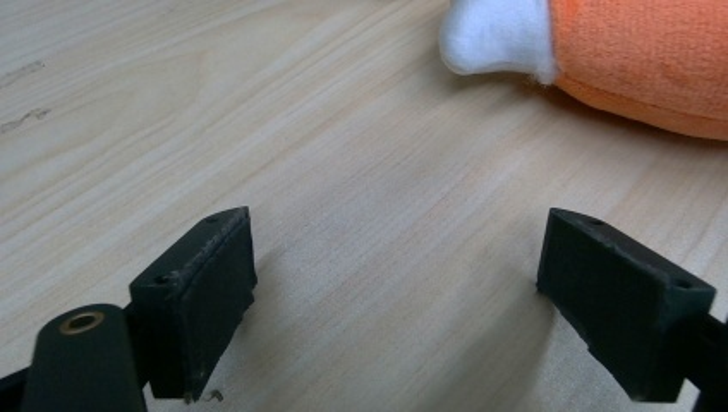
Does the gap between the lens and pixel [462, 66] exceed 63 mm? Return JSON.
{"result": true}
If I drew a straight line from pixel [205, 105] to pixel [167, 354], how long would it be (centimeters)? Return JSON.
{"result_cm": 10.3}
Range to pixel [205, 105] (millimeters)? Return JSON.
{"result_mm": 139}
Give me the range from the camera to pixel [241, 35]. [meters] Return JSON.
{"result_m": 0.157}
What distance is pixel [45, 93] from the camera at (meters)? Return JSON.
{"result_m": 0.142}
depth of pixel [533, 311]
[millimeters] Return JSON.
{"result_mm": 104}
